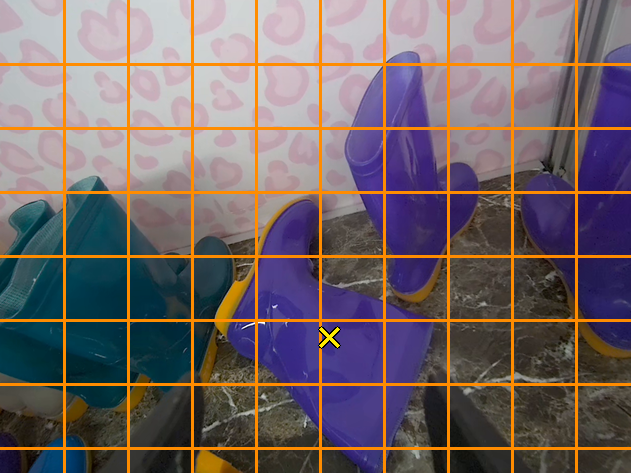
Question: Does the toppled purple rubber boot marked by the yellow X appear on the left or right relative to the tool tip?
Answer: Right.

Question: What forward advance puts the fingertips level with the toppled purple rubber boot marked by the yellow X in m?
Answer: Roughly 0.254 m.

